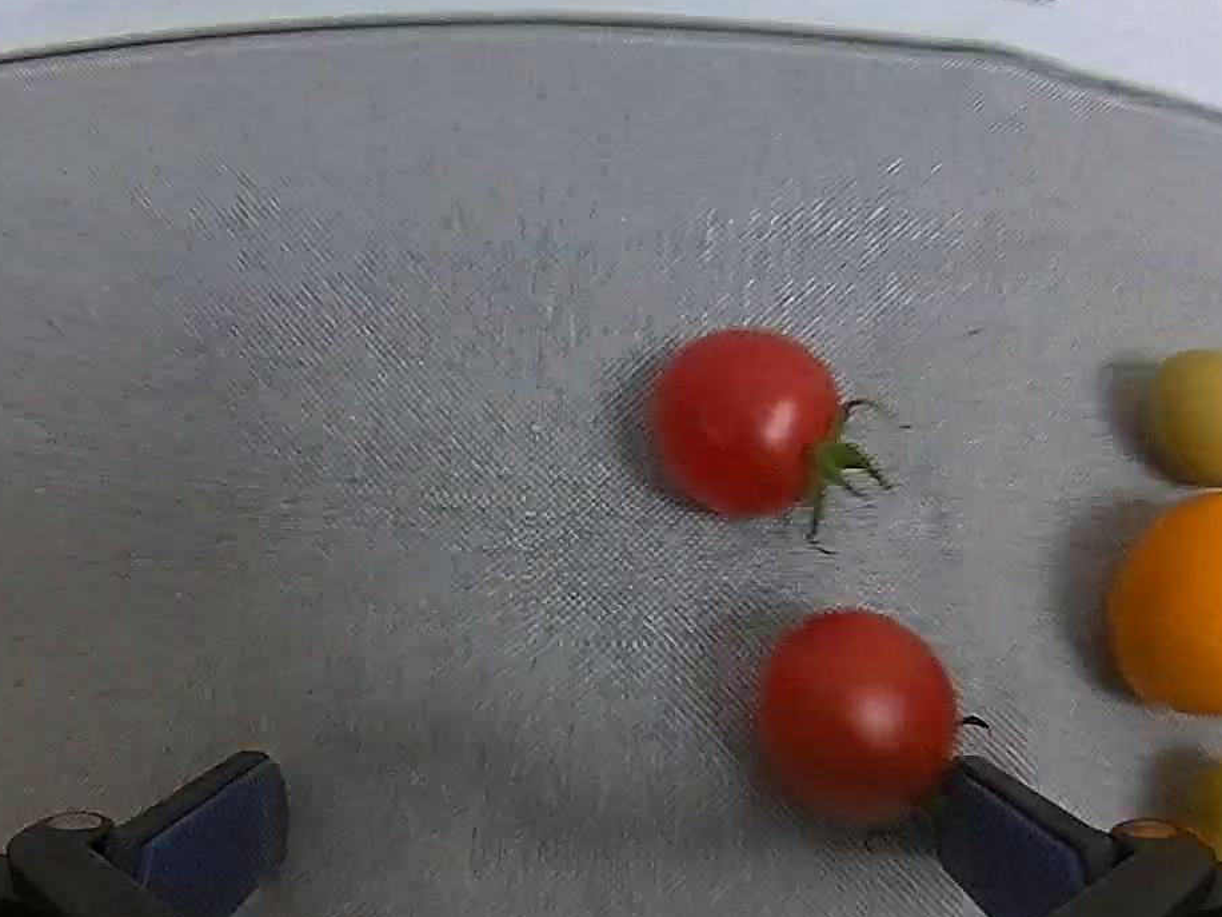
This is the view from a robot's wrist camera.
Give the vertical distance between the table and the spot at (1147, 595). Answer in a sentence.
The spot at (1147, 595) is 0.7in above the table.

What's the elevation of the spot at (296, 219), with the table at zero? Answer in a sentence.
Relative to the table, the height of the spot at (296, 219) is 0.0in.

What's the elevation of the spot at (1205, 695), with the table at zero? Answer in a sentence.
Relative to the table, the height of the spot at (1205, 695) is 0.6in.

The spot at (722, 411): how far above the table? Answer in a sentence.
Measured up from the table, the spot at (722, 411) is at 0.6in.

